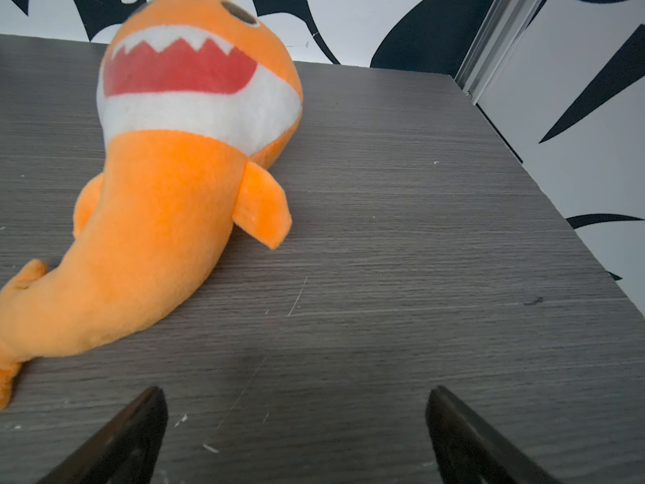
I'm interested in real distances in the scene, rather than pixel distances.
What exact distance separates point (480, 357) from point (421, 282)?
2.01 inches

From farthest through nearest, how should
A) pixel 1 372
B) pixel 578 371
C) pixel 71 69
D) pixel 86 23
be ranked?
pixel 86 23 → pixel 71 69 → pixel 578 371 → pixel 1 372

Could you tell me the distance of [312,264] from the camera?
0.180m

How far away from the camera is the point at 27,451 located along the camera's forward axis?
101mm

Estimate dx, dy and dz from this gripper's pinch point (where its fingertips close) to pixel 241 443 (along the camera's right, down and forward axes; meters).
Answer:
(-0.027, 0.034, 0.026)

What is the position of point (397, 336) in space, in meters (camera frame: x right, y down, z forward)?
(0.043, 0.053, 0.164)

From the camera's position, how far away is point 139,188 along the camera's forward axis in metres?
0.112

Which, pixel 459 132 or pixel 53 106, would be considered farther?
pixel 459 132

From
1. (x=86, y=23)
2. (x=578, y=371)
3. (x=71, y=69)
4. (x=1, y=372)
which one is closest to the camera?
(x=1, y=372)

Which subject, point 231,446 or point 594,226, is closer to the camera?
point 231,446

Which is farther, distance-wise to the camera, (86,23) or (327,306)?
(86,23)

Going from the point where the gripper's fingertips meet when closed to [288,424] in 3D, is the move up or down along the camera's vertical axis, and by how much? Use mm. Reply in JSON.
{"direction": "down", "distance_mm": 30}

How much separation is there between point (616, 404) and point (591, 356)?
2.5 cm

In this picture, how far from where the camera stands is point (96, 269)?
10.5 cm

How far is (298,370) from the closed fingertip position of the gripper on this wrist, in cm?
5.0

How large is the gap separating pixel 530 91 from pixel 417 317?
0.358m

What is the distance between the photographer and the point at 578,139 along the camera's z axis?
317 mm

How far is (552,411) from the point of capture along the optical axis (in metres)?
0.157

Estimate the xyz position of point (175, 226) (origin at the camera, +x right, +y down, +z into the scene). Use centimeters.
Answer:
(-6.5, -0.6, 11.4)

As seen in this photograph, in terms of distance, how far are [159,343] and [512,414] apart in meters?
0.189

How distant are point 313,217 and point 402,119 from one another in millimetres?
184

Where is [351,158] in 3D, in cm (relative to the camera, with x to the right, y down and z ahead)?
(2.6, -7.3, 25.8)

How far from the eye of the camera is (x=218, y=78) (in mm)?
129

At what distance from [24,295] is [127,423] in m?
0.089

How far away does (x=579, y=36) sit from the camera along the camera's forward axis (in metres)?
0.320

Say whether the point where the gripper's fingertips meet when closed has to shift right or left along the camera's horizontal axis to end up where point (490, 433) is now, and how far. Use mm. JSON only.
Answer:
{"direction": "right", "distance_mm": 52}

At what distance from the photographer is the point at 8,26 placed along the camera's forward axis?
0.307 m
